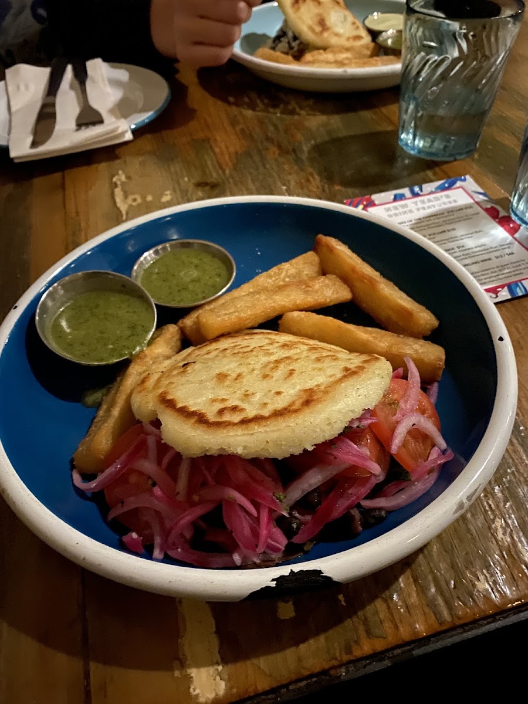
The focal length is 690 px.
* **farther from viewpoint the yuca fry at pixel (367, 342) vs the toasted arepa crust at pixel (258, 393):** the yuca fry
* **distance between the toasted arepa crust at pixel (258, 393) and the tomato slice at pixel (414, 436):** 77 mm
* **depth to the tomato slice at pixel (414, 436):** 319 mm
* **closest to lens, the pickled red onion at pixel (404, 493) or the small sauce dish at pixel (95, 317):** the pickled red onion
* **viewer distance to point (65, 403):** 364 mm
* **closest between point (269, 422) and point (63, 324):** point (269, 422)
* **camera range to point (408, 480):** 308 mm
* **d(the pickled red onion at pixel (404, 493), the small sauce dish at pixel (95, 317)):** 205 mm
